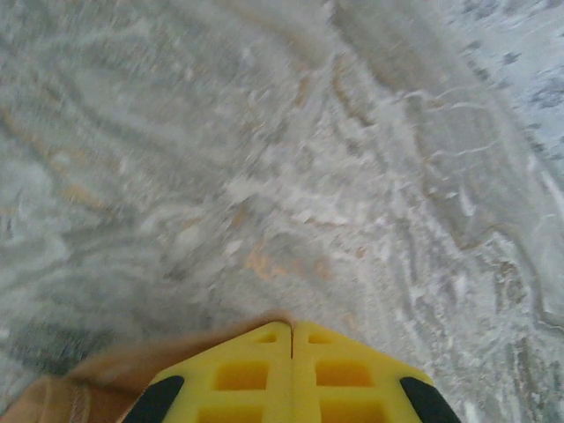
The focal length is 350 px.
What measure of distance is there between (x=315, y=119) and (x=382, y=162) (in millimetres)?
62

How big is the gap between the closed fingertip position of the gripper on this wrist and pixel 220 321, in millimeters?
107

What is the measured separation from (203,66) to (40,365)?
0.166 meters

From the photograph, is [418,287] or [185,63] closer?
[185,63]

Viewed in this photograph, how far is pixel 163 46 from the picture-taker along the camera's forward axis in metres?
0.182

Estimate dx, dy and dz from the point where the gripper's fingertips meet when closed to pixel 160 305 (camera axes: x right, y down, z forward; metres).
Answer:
(-0.065, 0.013, 0.083)

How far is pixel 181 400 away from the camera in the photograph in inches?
2.21

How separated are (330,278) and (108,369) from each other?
0.134m

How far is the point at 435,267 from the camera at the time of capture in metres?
0.272

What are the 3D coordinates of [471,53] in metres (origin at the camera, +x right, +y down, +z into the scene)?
(0.167, -0.143, 0.307)

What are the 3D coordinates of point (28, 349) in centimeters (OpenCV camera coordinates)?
(-11.3, 6.0, 15.0)

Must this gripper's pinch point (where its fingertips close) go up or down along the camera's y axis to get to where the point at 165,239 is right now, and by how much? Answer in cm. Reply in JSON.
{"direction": "up", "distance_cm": 2.1}

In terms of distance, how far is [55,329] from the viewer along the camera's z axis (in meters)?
0.154

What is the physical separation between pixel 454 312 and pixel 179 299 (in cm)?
22.0

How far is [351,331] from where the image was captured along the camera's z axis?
231mm

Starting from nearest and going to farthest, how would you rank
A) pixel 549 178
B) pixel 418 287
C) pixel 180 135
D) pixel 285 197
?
1. pixel 180 135
2. pixel 285 197
3. pixel 418 287
4. pixel 549 178

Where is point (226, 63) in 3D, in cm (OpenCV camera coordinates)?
(-3.4, -8.6, 19.8)

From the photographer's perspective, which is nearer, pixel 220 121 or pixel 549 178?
pixel 220 121

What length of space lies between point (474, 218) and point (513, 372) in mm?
150

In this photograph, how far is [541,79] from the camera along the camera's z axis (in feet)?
1.011

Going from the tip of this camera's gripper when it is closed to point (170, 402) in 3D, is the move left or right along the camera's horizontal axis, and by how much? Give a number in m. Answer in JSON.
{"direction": "left", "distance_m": 0.020}

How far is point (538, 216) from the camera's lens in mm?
347

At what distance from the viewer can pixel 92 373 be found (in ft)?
0.526

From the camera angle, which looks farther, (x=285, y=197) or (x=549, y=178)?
(x=549, y=178)

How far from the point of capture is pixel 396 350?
24.9 centimetres

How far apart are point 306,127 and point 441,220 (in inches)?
5.48

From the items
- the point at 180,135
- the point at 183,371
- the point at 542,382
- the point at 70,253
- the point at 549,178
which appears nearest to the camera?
the point at 183,371
